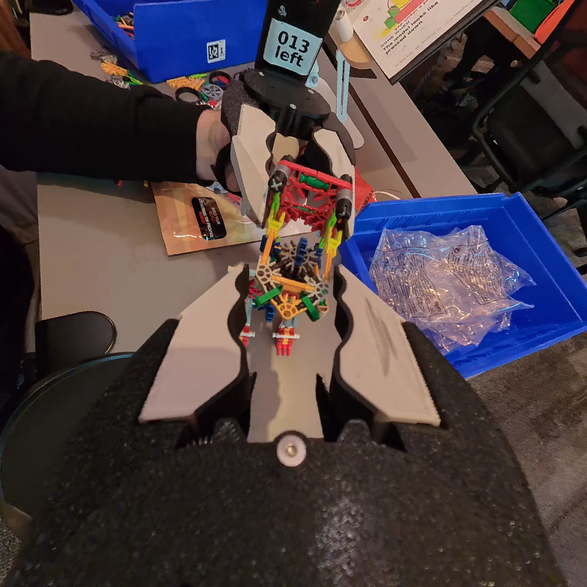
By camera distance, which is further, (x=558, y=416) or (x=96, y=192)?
(x=558, y=416)

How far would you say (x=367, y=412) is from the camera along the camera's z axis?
2.59 inches

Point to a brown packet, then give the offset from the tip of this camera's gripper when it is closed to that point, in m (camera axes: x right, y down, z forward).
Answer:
[197,219], offset (-0.132, -0.086, 0.183)

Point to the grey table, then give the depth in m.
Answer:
(95, 254), 0.301 m

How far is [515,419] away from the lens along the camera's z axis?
1.159m

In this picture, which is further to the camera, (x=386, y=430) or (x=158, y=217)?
(x=158, y=217)

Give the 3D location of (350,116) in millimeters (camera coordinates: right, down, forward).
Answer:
(124, -385, 536)

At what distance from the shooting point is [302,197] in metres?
0.141

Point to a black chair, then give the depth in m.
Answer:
[73,333], 0.259 m

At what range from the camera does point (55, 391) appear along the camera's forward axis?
0.163 meters

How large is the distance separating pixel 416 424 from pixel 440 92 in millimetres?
2815

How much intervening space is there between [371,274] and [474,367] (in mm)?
157

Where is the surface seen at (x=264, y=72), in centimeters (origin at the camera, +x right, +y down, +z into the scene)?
(-2.3, -18.2, 20.2)

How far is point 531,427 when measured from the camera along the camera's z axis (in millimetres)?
1161

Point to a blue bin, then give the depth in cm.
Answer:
(540, 286), 37.1 cm

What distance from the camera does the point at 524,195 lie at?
1.904 meters

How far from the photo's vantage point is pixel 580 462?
1148 mm

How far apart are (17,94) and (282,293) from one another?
369 millimetres

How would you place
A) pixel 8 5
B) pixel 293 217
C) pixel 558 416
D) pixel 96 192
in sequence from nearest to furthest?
pixel 293 217 < pixel 96 192 < pixel 8 5 < pixel 558 416

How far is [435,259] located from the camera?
0.354 m

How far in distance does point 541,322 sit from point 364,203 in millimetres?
326
